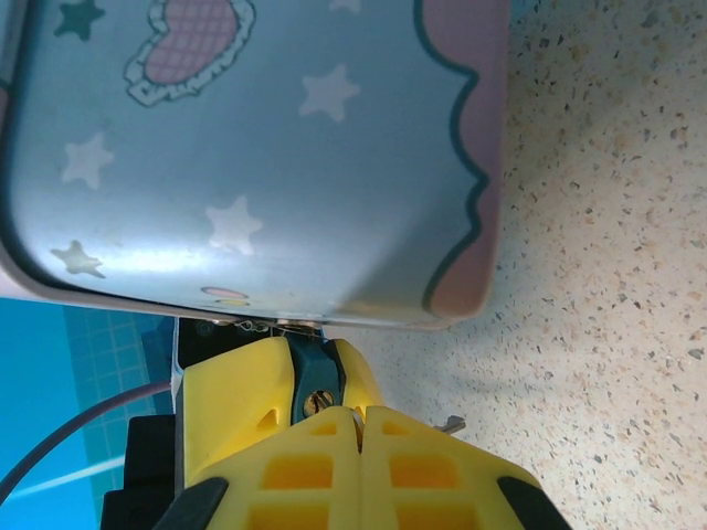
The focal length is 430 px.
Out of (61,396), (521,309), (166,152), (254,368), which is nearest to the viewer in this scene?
(166,152)

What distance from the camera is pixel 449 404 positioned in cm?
30.1

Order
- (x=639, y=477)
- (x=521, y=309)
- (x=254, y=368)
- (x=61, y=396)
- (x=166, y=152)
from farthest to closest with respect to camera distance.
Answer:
(x=61, y=396) > (x=521, y=309) > (x=639, y=477) > (x=254, y=368) > (x=166, y=152)

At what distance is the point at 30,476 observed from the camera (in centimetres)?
65.4

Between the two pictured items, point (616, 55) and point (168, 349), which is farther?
point (168, 349)

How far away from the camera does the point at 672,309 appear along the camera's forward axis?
0.13 metres

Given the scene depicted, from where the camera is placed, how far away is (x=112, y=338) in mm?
727

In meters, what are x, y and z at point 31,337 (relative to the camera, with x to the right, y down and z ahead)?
(-0.532, 0.112, 0.703)

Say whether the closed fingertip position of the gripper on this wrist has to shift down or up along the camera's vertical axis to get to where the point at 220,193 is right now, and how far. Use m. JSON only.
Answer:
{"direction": "up", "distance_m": 0.045}

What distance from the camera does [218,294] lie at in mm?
72

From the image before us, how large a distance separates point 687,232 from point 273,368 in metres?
0.12

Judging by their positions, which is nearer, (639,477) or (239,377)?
(239,377)

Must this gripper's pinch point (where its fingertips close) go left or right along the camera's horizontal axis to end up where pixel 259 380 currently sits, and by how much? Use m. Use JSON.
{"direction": "left", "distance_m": 0.025}

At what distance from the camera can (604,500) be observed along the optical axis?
6.86 inches

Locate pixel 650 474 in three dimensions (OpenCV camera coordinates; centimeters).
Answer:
(10.4, 7.2, 15.0)

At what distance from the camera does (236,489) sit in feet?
0.20

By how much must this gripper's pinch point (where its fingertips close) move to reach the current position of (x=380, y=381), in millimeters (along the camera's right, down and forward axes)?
(26, 85, 367)

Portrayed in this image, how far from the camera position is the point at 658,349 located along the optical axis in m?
0.14

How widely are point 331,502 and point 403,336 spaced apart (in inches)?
12.05

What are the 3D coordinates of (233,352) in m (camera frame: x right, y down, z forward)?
(-0.033, 0.022, 0.116)

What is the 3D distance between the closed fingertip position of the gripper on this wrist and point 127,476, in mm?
103

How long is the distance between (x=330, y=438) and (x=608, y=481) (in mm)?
152

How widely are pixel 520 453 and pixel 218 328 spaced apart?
168 mm

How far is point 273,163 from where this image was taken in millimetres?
61

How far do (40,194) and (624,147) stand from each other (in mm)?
149

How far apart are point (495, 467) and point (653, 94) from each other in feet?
0.38
